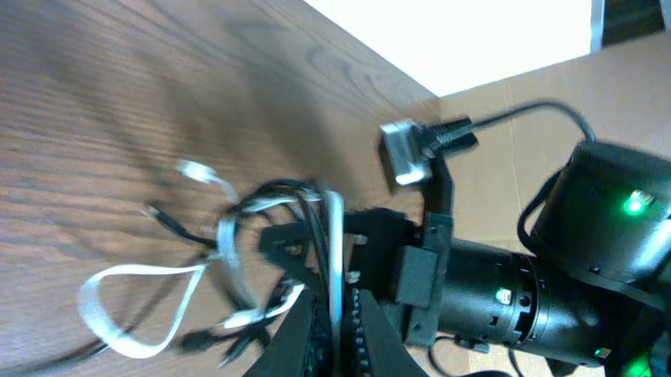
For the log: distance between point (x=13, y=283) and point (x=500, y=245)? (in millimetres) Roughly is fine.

894mm.

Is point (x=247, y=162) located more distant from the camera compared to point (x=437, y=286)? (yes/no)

Yes.

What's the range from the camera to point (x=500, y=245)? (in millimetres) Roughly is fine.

857mm.

